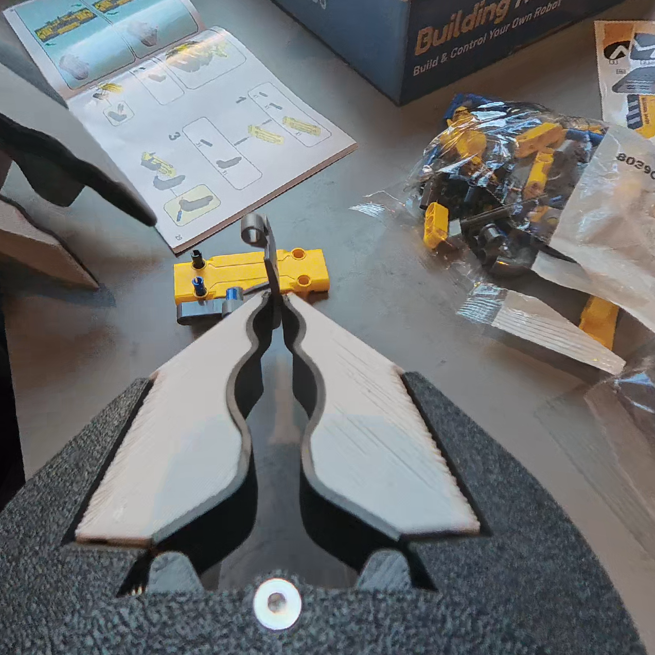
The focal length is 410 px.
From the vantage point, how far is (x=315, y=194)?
0.236 metres

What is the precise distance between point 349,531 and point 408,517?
0.010 meters

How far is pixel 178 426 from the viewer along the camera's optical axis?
79 mm

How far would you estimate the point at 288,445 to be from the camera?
6.54 inches

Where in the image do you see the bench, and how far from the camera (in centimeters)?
(402, 326), 19.3 centimeters

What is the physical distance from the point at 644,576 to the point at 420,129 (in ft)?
0.765

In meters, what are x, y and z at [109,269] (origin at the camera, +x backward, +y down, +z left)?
(-0.213, -0.031, 0.120)

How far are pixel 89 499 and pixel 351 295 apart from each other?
15.3cm

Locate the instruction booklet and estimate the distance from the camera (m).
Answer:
(183, 107), 0.272 m

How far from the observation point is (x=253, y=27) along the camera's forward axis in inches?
12.82

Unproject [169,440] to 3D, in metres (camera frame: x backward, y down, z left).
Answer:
(-0.076, 0.022, 0.031)

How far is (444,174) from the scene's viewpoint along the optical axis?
0.211 metres

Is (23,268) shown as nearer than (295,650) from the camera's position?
No

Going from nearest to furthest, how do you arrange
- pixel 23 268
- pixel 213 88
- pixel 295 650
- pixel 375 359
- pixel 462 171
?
pixel 295 650 → pixel 375 359 → pixel 23 268 → pixel 462 171 → pixel 213 88

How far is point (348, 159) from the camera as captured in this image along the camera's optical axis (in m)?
0.249

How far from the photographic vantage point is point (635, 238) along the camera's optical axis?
0.596 ft

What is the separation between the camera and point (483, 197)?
0.679ft

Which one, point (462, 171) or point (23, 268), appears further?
point (462, 171)

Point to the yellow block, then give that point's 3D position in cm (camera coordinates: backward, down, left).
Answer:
(250, 272), at (-19.4, -2.5, 3.8)

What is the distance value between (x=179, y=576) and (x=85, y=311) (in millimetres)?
185
